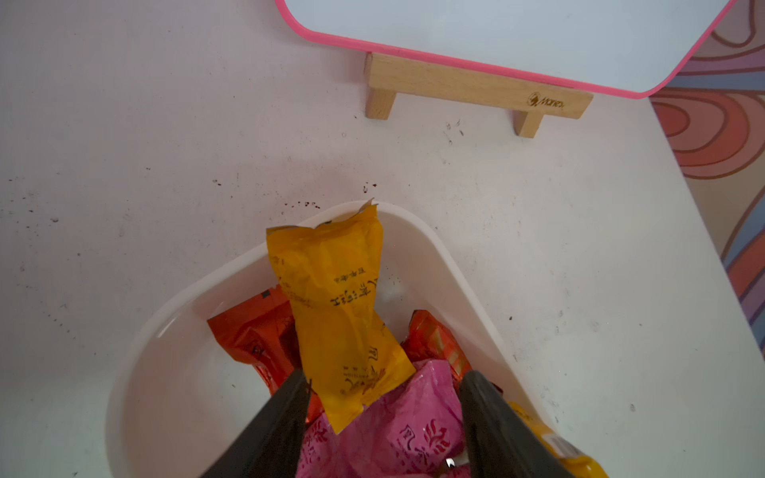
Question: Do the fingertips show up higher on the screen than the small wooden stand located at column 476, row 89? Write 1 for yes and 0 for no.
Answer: 0.

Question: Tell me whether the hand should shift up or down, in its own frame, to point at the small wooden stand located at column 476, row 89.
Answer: Move the gripper up.

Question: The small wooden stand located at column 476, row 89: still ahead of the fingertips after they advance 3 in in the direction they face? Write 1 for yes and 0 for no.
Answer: 1

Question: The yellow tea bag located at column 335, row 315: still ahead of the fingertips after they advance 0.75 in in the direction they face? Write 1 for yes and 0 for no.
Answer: 1

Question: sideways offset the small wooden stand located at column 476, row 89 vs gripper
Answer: Something like 2.7 in to the right.

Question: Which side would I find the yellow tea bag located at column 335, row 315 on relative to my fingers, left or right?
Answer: Easy: left.

